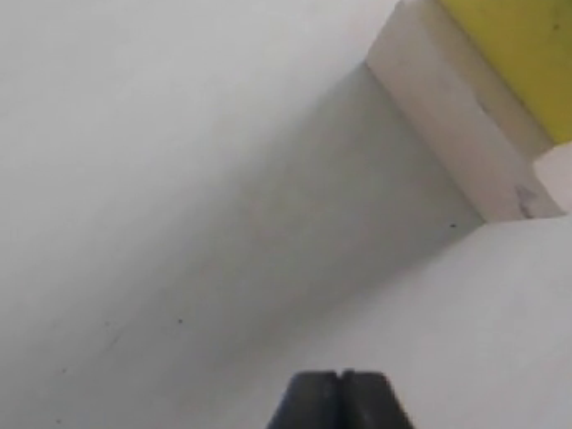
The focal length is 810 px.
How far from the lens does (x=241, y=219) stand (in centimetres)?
30.6

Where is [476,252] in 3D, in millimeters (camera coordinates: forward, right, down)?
(309, 73, 15)

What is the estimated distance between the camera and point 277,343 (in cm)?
30.4

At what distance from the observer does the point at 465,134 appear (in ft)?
0.852

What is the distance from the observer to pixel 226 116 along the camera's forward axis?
0.307 metres

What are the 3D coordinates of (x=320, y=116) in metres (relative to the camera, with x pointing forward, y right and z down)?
(0.309, 0.013, -0.037)

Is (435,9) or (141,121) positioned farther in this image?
(141,121)

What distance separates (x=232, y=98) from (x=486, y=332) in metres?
0.131

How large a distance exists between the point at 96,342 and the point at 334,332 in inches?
3.40

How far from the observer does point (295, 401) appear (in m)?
0.104

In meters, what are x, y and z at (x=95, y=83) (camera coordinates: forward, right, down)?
(0.306, -0.070, -0.048)

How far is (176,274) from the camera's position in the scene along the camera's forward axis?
0.304 meters

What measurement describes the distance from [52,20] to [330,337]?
0.155 m

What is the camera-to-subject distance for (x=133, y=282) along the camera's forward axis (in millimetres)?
303

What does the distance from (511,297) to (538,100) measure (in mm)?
113

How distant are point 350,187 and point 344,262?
0.093 feet

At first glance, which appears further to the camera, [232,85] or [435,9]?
[232,85]

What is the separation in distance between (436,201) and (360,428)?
22.0cm

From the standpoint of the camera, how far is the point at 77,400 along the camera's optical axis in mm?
301

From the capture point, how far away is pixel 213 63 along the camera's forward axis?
30.8 centimetres
